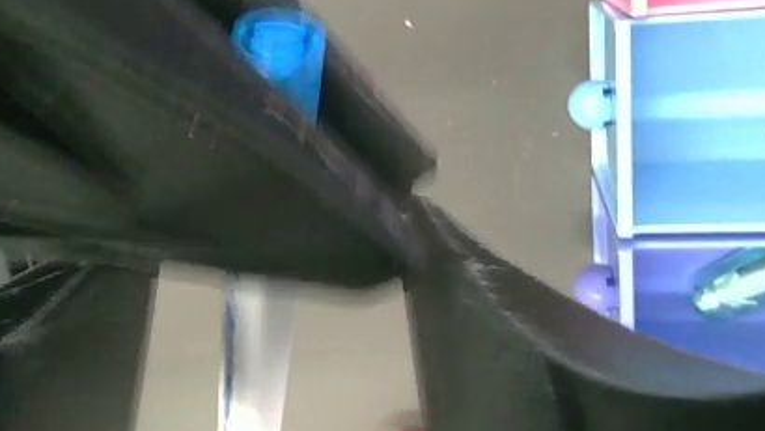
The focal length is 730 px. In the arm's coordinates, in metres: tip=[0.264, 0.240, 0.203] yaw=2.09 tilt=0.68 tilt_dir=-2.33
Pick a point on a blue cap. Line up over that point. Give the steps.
Blue cap: pixel (284, 43)
Going straight down, the gripper lands at: (280, 215)
Gap right in the image ≈ 0.009 m
Gap up in the image ≈ 0.041 m
Image right, in the arm's axes = (cos(yaw), sin(yaw)) = (cos(2.09), sin(2.09)) = (-0.496, 0.868)
Image up, in the arm's axes = (-sin(yaw), cos(yaw)) = (-0.868, -0.496)
Move = gap right * image right + gap up * image up = 0.009 * (-0.496, 0.868) + 0.041 * (-0.868, -0.496) = (-0.040, -0.013) m
Target = tip + move = (0.264, 0.240) + (-0.040, -0.013) = (0.224, 0.227) m
Distance to move = sqrt((-0.040)^2 + (-0.013)^2) = 0.042 m
Lined up already (within 0.02 m)? 0.042 >= 0.02, so no
